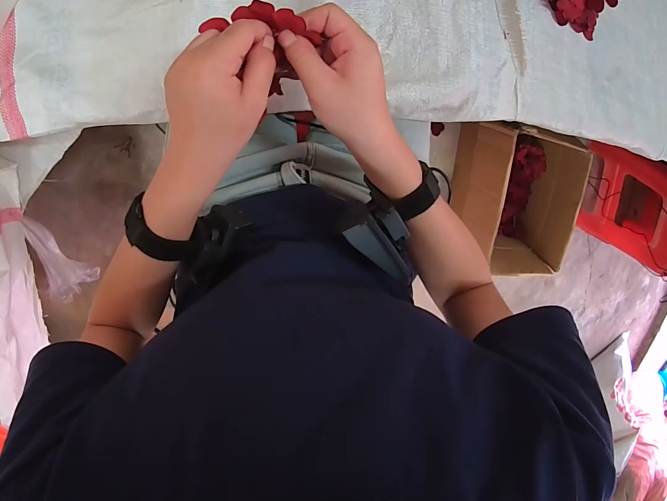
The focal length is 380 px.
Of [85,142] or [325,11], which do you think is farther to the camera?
[85,142]

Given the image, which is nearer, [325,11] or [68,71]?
[325,11]

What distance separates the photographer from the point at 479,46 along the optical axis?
0.347 meters

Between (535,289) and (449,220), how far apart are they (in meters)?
1.294

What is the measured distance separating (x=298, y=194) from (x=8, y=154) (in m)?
0.559

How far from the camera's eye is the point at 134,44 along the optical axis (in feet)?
0.950

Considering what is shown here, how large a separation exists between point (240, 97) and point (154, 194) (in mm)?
96

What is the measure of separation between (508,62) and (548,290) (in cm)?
130.2

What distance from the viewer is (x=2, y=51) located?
0.243 meters

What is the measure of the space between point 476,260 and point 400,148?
129 mm

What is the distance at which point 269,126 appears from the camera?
0.406 meters

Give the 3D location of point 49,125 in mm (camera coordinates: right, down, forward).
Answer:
(-302, -142, 304)

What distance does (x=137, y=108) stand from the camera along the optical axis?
31.9cm

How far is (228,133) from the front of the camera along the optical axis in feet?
0.697

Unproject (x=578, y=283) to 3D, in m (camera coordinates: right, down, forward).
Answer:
(1.122, 0.144, 1.413)

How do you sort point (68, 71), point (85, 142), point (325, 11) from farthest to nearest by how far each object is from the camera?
point (85, 142) > point (68, 71) > point (325, 11)

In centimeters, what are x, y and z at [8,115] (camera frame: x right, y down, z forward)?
(-35.2, -15.7, 27.8)

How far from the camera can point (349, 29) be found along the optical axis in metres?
0.210

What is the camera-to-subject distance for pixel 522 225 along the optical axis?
1095mm

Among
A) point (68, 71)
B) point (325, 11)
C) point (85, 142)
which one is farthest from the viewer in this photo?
point (85, 142)

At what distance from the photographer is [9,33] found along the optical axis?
0.786 feet

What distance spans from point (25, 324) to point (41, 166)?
38.5 cm
